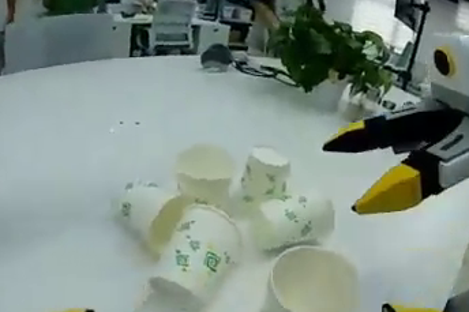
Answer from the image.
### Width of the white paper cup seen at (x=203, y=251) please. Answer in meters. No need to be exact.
0.06 metres

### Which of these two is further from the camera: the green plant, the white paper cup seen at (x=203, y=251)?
The green plant

